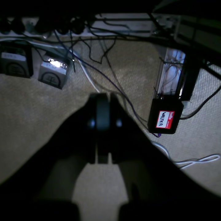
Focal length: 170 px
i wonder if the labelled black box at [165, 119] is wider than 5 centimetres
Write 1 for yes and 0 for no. 1
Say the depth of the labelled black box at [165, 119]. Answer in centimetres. Depth: 60.2 centimetres.
